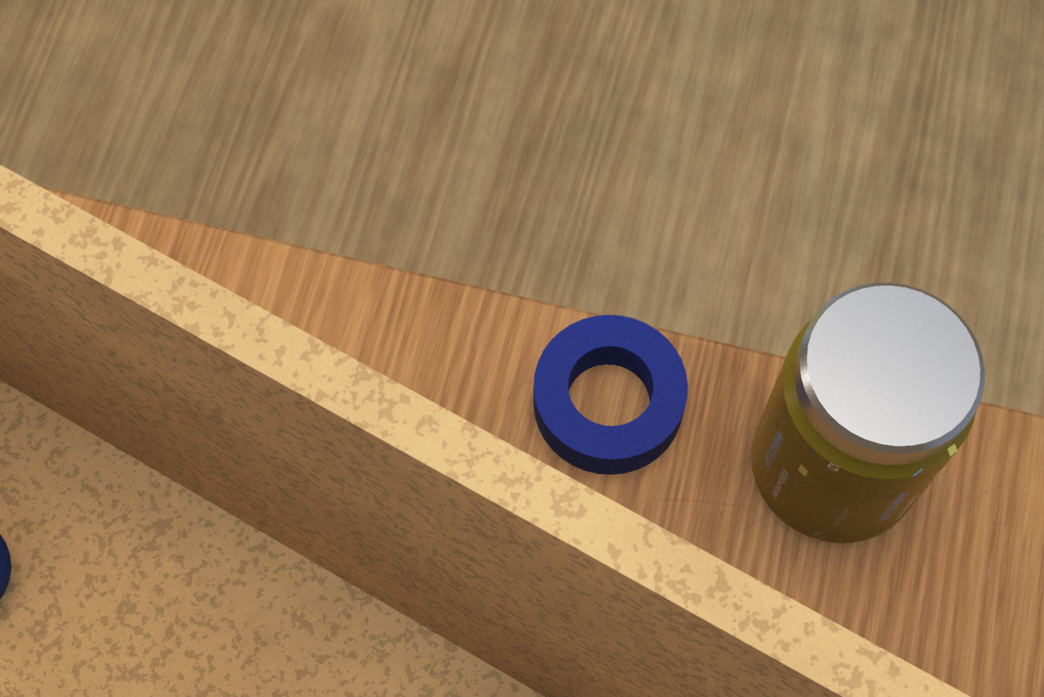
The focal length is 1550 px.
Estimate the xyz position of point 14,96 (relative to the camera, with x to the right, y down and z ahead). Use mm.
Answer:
(-484, -240, 1476)

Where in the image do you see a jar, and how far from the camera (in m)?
(866, 411), 0.486 m

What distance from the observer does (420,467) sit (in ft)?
1.20

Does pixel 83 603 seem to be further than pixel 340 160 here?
No

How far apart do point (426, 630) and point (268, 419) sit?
0.18m

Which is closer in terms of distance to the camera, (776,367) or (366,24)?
(776,367)

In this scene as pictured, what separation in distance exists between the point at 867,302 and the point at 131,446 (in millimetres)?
268

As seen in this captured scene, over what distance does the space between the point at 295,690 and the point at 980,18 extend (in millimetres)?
1173

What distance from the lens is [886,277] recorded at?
55.18 inches

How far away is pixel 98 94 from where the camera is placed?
1477 millimetres

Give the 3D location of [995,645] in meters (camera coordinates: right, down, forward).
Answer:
(0.172, 0.108, 0.563)

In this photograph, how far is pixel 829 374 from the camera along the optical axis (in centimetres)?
49.1

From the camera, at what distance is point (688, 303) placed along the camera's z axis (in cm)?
139.2

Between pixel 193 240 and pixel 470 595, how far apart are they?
23.0 cm

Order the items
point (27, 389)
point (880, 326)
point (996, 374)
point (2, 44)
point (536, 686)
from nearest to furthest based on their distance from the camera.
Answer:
1. point (880, 326)
2. point (536, 686)
3. point (27, 389)
4. point (996, 374)
5. point (2, 44)

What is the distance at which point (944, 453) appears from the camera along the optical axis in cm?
50.0

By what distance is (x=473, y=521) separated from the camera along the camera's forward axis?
1.258 ft

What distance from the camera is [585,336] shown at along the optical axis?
589 mm
